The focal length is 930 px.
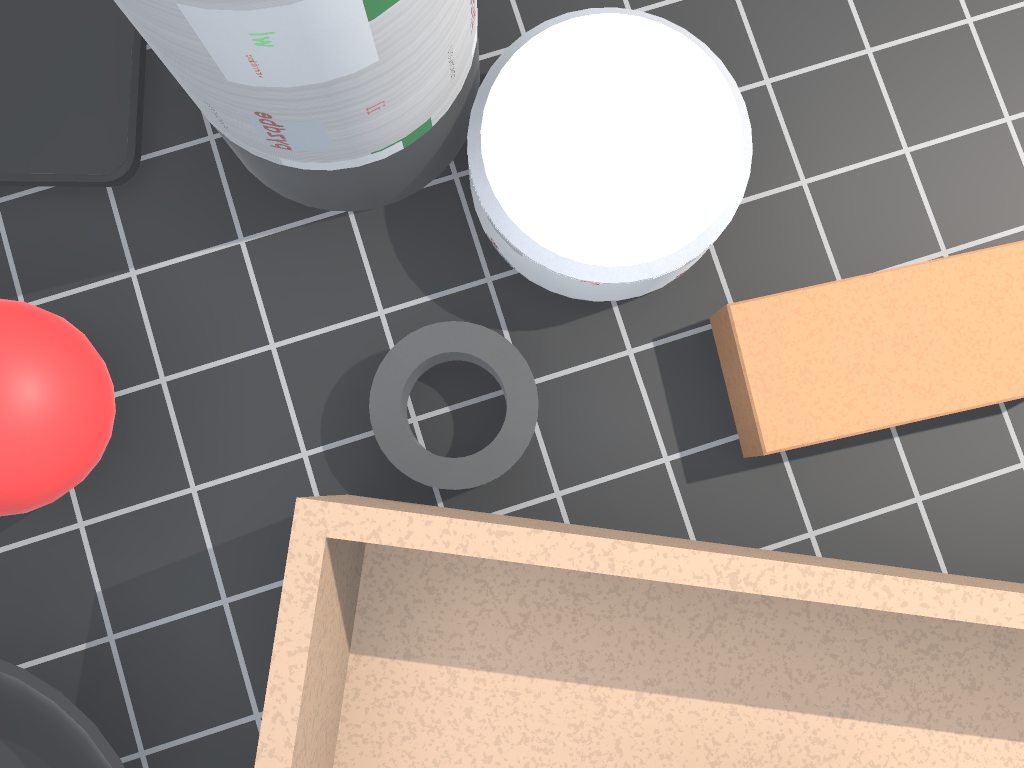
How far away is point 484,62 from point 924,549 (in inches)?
8.40

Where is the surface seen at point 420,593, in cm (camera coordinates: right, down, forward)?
(-2.8, 6.5, 28.7)

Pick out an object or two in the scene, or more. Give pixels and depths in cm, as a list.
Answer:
- can (607, 153): 27.0 cm

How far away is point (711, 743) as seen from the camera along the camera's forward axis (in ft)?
0.93

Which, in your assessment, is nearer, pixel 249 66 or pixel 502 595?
pixel 249 66

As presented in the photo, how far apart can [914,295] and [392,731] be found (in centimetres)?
20.6

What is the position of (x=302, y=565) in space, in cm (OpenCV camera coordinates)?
(-4.9, 4.3, 21.7)

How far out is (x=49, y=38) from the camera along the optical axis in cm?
30.0

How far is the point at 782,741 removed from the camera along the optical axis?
284mm

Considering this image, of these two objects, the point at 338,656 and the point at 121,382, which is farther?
the point at 121,382

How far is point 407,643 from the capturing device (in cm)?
28.5

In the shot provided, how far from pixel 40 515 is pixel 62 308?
6.6 cm

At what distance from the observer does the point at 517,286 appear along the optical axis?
30.1cm

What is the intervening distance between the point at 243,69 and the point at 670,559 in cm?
14.6

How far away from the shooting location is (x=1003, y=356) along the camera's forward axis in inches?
10.89

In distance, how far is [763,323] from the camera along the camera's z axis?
277 mm

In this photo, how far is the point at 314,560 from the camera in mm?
217

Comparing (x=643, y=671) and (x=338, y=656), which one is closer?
(x=338, y=656)
